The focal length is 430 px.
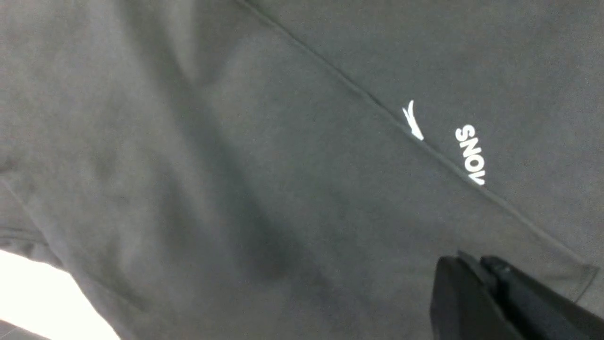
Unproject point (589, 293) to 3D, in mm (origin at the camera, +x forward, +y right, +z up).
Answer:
(226, 146, -61)

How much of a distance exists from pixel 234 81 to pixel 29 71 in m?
0.113

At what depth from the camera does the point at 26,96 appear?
23.5 centimetres

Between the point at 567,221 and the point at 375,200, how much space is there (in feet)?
0.328

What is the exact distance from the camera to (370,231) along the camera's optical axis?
0.757ft

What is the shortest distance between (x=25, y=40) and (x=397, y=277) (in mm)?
239

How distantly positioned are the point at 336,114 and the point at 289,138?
2.8 centimetres

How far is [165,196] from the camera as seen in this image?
0.773 feet

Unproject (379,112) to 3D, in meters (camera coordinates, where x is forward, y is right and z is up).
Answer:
(0.225, 0.036, 0.035)

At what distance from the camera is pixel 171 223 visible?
23.6 cm

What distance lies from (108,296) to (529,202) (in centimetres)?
23.5

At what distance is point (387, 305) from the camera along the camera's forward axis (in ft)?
0.761

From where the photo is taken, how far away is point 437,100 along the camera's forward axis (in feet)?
0.732

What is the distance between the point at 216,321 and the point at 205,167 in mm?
86

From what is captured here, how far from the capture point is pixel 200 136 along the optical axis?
23.2 centimetres

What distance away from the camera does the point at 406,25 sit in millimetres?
221

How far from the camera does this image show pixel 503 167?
22.4 centimetres

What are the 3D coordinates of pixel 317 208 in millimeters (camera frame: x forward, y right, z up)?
(232, 3, -16)
